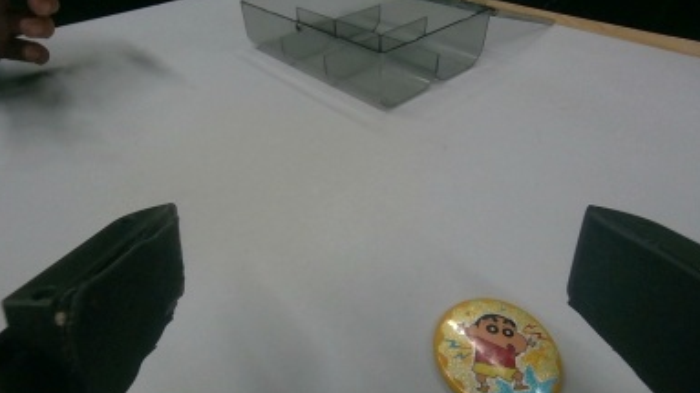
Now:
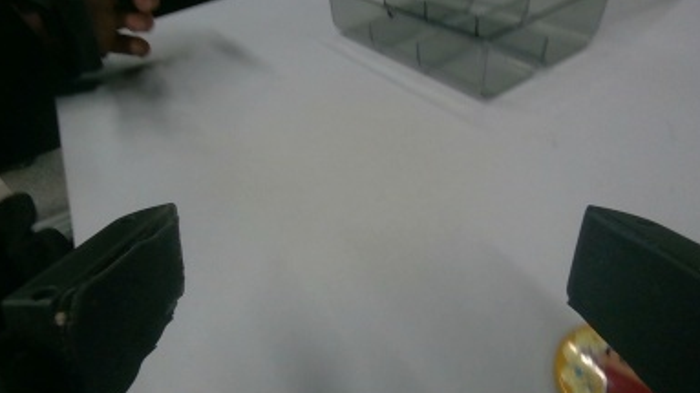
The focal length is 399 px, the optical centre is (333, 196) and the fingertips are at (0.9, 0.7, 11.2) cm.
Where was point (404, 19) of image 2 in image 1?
[313, 34]
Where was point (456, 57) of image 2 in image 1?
[361, 71]
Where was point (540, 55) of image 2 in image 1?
[434, 71]
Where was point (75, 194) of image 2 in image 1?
out of view
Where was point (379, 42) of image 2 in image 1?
[290, 56]
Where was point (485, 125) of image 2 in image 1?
[387, 132]
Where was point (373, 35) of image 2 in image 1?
[285, 49]
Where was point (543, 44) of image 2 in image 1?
[436, 61]
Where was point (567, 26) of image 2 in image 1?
[456, 46]
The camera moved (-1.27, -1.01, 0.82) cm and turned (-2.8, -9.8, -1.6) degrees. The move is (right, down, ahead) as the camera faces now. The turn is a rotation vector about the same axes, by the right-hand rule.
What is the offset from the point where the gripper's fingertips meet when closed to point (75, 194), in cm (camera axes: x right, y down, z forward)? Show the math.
Match in image 1: out of view, so can't triangulate
Depth ~ 26.0 cm
Right of the camera ~ -17.0 cm
Down from the camera ~ -0.2 cm
Offset = (right, down, depth) - fingertips = (-17.0, -0.2, 26.0) - (0.9, 0.7, 11.2) = (-17.9, -0.9, 14.8) cm
If I closed now, would that point be between the fingertips? no
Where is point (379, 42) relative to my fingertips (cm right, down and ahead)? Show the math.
Match in image 1: (290, 56)
Lens distortion: small
With the camera's turn undone = (290, 56) rotated by (2.8, 9.8, 1.6) degrees = (363, 34)
Parallax in x = 363 - 379 = -16 px
Pixels from centre = 363 - 333 = 30 px
Depth = (focal length * move right - pixels from centre * move ahead) / parallax = (399 * (-1.27) - 30 * 0.82) / (-16) = (-506.73 - 24.6) / (-16) = -531.33 / (-16) = 33.2 cm
Right of the camera = (x - centre x) * depth / focal length = (379 - 333) * 33.2 / 399 = 3.8 cm
Down from the camera = (y - centre y) * depth / focal length = (42 - 196) * 33.2 / 399 = -12.8 cm
Offset = (right, down, depth) - fingertips = (3.8, -12.8, 33.2) - (0.9, 0.7, 11.2) = (2.9, -13.5, 22.0) cm
If I closed now, would that point be between the fingertips? no
